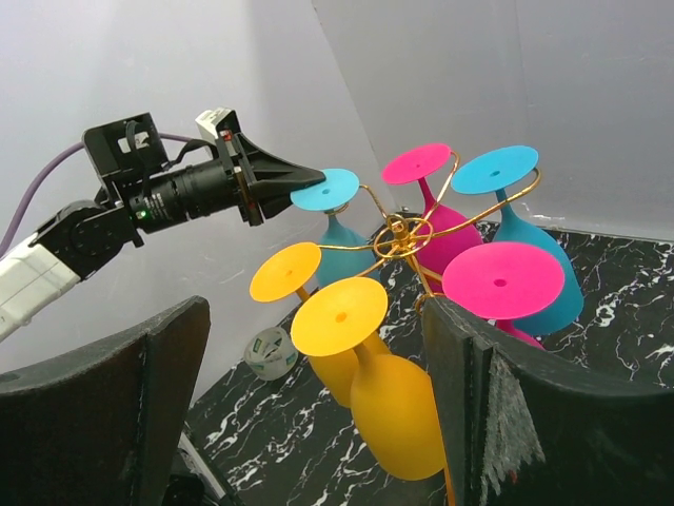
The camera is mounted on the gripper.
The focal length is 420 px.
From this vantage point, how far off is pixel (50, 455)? About 0.06 m from the camera.
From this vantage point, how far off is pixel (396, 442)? About 0.32 m from the camera.
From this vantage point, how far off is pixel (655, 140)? About 0.61 m from the camera.
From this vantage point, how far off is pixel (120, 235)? About 0.41 m from the camera.
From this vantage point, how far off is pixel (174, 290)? About 0.80 m from the camera.
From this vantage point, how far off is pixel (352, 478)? About 0.56 m from the camera.
